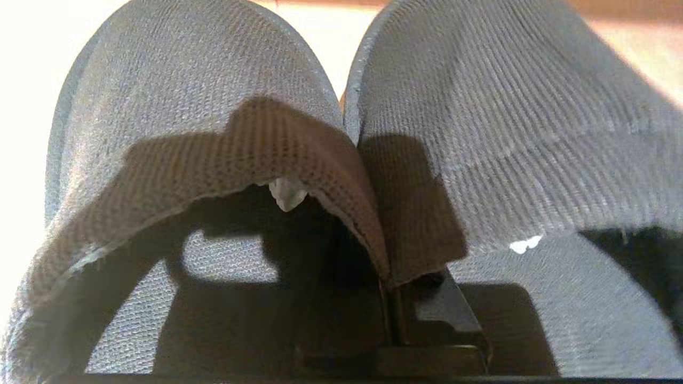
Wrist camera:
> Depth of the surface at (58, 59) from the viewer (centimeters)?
21.9 centimeters or so.
